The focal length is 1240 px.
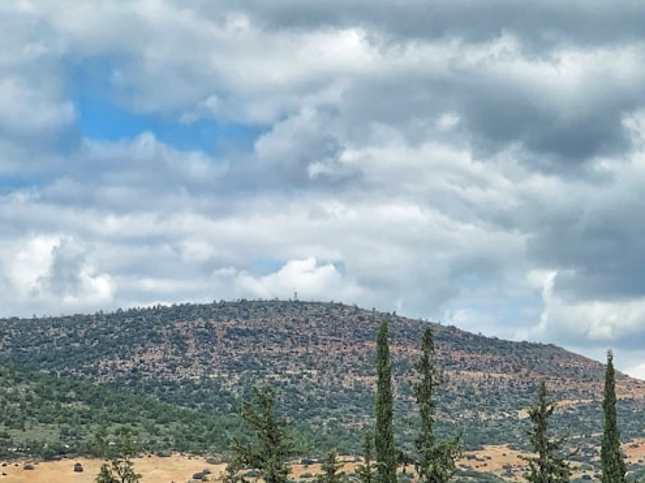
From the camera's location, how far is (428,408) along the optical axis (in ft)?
166

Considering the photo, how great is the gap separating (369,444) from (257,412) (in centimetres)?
601

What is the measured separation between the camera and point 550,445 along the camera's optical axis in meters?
50.5

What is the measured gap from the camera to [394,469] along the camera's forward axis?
166 ft

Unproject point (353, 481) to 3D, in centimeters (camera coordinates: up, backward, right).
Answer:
(-907, -4690, 118)

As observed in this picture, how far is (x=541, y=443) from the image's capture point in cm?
5052

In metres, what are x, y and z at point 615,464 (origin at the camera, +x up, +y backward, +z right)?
(-10.18, -57.62, 13.29)

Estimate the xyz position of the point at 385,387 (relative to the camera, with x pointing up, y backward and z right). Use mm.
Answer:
(-6268, -53460, 2661)

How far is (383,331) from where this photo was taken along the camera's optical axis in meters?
55.8

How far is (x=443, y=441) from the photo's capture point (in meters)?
49.0

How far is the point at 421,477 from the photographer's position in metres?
48.7

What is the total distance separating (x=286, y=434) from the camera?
40726 millimetres

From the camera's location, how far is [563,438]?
4982 cm
